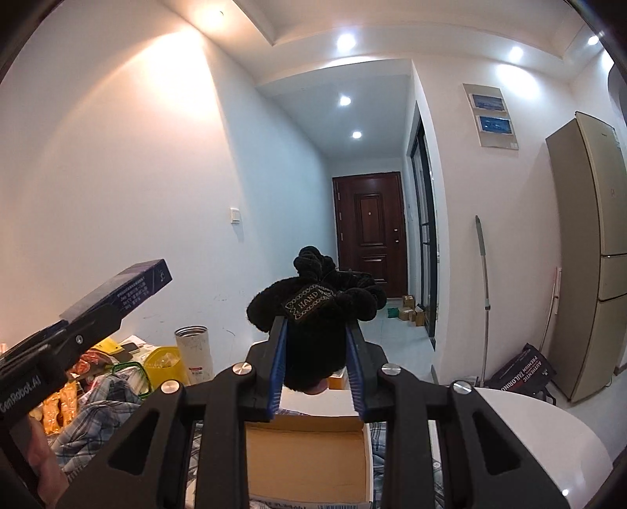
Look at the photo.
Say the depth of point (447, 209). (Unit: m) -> 1.269 m.
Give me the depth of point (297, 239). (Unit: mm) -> Maybe 2457 mm.
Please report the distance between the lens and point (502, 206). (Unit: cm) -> About 113.7 cm.
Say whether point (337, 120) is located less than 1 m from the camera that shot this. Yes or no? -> no
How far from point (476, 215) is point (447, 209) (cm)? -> approx 20.1 cm
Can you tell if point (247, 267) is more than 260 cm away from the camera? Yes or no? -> no
